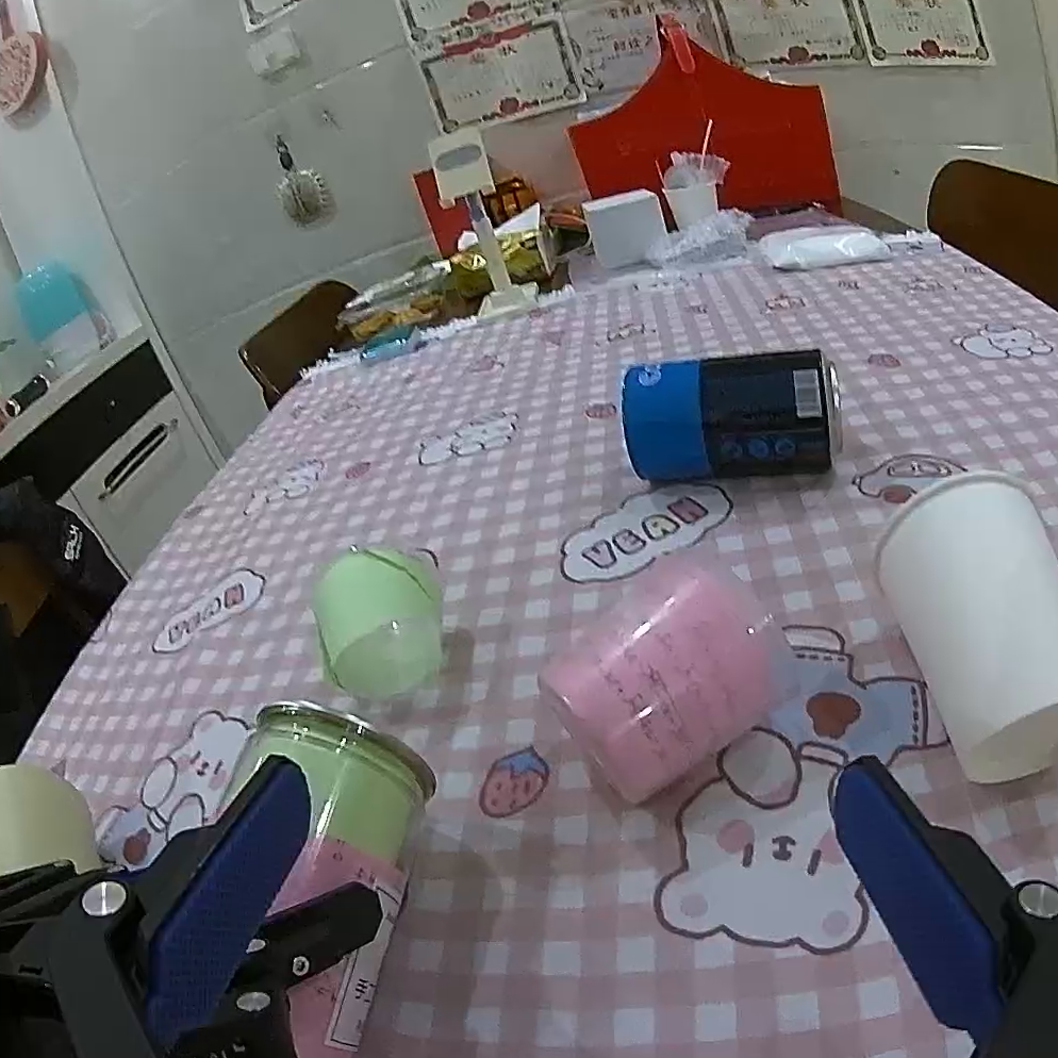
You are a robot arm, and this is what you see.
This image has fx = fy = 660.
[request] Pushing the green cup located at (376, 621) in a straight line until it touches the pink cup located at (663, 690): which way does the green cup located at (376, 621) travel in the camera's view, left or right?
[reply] right
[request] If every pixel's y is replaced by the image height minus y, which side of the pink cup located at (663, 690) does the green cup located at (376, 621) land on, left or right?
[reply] left
